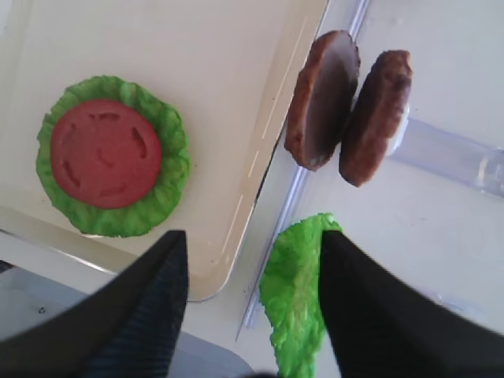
(1) How much farther forward along the approach axis is the lettuce leaf at pixel x=295, y=299 than the fingertips (inches)?
Solution: 4.8 inches
(2) For a straight-on approach to the lettuce leaf at pixel x=295, y=299, what lateral and vertical repositioning does the gripper need first (inches)?
Solution: 1.2 inches to the right, 4.7 inches down
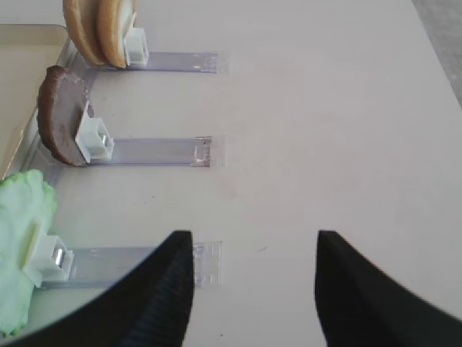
(3) How much farther forward along the approach axis is the lettuce at pixel x=19, y=243 than the fingertips (inches)?
Solution: 5.3 inches
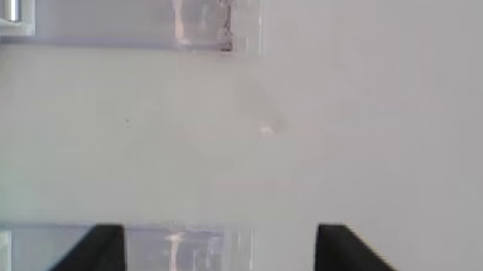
(4) How much farther forward along the approach axis is the lettuce rack at pixel x=180, y=260 than the fingertips (inches)?
Solution: 6.7 inches
